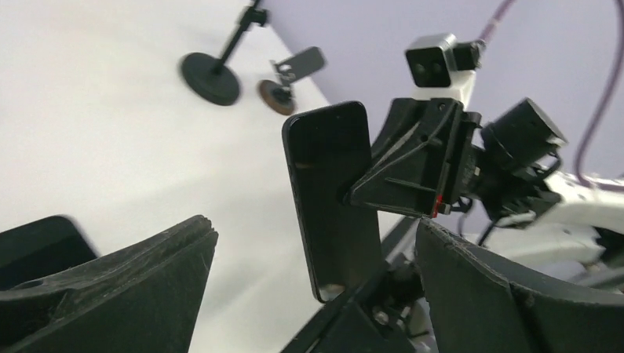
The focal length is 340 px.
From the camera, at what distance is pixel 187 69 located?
57.1 cm

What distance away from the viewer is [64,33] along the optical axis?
468 millimetres

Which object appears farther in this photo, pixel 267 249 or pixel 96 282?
pixel 267 249

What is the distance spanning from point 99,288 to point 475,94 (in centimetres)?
81.8

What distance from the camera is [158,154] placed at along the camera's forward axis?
45.4 cm

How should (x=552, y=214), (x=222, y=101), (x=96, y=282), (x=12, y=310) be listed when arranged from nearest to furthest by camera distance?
(x=12, y=310) < (x=96, y=282) < (x=552, y=214) < (x=222, y=101)

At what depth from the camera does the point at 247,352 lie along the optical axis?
0.377 metres

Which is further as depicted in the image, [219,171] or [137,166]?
[219,171]

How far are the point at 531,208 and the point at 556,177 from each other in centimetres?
7.6

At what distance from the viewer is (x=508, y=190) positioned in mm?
344

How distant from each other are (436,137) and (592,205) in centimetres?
26.7

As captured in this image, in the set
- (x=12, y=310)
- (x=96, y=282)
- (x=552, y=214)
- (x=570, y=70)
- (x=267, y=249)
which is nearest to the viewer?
(x=12, y=310)

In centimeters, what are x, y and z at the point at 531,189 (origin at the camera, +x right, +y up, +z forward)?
(22.7, -1.3, 34.1)

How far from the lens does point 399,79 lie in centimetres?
82.2

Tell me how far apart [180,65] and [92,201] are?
305 millimetres

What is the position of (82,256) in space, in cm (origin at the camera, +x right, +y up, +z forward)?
(-21.4, -7.5, 32.0)

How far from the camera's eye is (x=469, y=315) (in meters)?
0.089

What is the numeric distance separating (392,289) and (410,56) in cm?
40.5

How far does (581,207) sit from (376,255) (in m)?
0.282

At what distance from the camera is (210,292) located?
1.281ft

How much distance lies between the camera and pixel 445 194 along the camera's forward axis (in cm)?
28.7

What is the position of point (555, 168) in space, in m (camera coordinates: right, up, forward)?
(0.251, 0.009, 0.340)

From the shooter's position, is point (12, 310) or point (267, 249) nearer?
point (12, 310)
